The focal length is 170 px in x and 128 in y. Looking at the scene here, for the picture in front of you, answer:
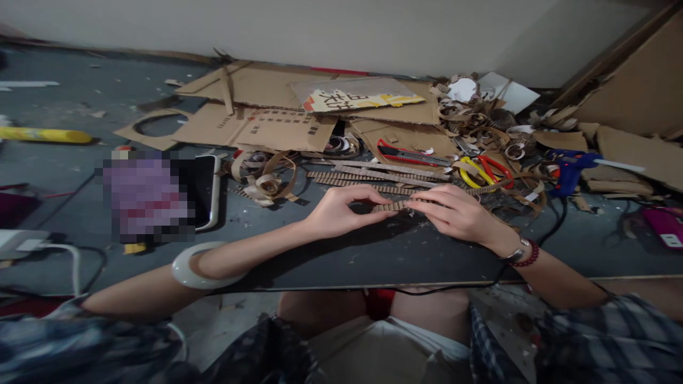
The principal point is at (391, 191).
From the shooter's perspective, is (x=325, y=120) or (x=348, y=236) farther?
(x=325, y=120)

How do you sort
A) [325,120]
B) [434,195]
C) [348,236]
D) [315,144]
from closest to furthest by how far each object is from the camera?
[434,195] < [348,236] < [315,144] < [325,120]

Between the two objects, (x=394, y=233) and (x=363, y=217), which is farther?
(x=394, y=233)

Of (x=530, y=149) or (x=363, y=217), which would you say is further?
(x=530, y=149)

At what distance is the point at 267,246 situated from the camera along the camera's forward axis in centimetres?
18.5

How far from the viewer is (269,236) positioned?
0.194 meters

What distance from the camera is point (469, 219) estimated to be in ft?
0.587

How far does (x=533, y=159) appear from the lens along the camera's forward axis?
374mm

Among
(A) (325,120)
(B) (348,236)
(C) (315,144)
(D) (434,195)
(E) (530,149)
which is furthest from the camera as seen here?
(E) (530,149)

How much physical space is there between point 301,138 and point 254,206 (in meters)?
0.166

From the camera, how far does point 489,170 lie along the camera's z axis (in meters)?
0.329

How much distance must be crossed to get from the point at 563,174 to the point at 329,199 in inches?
16.02

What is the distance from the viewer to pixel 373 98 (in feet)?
1.164

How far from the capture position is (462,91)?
384mm

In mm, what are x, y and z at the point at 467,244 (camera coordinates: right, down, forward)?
(119, 110, 267)

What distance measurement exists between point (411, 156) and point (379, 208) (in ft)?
0.506

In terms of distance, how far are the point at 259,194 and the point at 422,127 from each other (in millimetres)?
339

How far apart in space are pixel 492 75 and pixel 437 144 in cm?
34.3

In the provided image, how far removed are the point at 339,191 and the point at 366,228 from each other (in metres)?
0.105

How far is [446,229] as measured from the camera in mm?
209

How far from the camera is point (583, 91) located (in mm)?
410

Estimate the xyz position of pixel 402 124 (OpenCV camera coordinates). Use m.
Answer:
(0.022, -0.185, 0.353)

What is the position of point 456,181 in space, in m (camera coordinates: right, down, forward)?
(0.124, -0.026, 0.327)
